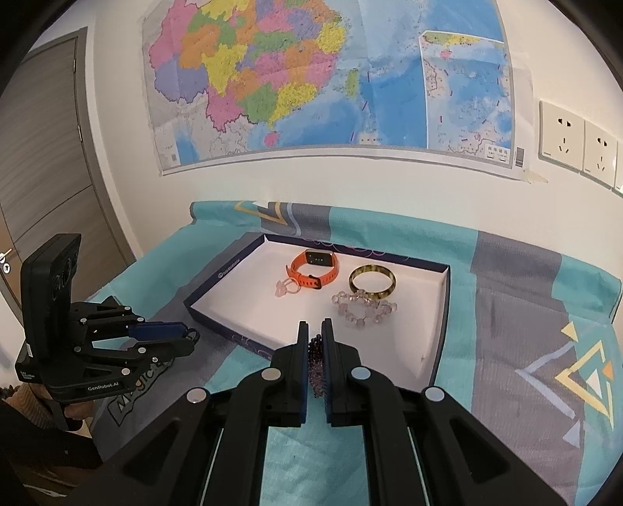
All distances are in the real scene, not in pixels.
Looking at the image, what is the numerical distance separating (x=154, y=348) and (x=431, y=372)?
0.789 ft

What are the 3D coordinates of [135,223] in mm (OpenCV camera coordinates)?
(-994, -256, 1048)

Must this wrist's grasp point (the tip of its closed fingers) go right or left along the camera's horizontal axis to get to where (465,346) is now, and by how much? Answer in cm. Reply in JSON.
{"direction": "right", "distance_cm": 16.2}

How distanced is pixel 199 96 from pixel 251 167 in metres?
0.24

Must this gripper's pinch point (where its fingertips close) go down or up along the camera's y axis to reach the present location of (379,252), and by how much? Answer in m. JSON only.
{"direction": "up", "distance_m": 0.059}

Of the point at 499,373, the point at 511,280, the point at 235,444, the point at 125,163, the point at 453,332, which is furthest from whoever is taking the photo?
the point at 125,163

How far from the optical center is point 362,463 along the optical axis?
0.459ft

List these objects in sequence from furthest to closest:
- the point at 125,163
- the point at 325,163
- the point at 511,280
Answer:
the point at 125,163, the point at 325,163, the point at 511,280

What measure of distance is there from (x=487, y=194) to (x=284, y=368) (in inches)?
14.20

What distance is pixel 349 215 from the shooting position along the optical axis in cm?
39.9

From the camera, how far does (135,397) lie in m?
0.19

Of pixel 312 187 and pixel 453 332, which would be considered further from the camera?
pixel 312 187

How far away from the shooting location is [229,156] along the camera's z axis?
1.556ft

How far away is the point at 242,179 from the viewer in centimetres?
49.5

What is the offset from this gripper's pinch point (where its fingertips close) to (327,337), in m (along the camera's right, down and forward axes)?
(0.005, -0.006, -0.026)

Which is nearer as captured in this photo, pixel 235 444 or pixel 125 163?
pixel 235 444

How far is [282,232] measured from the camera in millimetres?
488

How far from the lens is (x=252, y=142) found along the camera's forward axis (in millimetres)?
423

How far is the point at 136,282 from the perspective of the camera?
0.39m

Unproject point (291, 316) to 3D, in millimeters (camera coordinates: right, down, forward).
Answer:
(-26, 57, 281)

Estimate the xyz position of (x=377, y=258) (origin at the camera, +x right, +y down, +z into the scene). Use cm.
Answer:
(8.8, -1.5, 31.9)

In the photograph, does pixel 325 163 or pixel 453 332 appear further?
pixel 325 163

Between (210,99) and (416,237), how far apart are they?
1.691 feet

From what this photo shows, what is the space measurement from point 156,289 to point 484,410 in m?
0.50

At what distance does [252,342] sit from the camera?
22.4 centimetres

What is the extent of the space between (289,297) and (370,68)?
35.3cm

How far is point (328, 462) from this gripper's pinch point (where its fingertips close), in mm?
120
